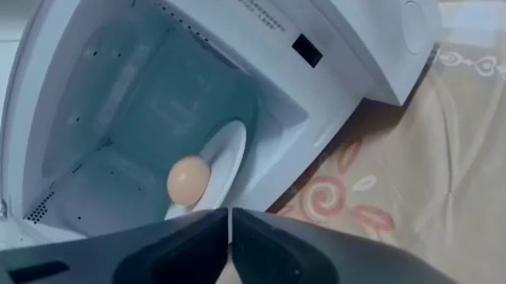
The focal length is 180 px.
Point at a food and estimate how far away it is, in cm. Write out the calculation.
Location: (188, 178)
Endpoints: (176, 205), (198, 156)
Size in pixels = √((198 - 176)² + (205 - 156)²) = 54 px
Actual size ≈ 5.4 cm
Depth = focal length · actual size / size in pixels = 180 · 5.4 / 54 = 18.0 cm
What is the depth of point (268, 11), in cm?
10.4
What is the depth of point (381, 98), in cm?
11.3
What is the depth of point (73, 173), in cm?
23.8
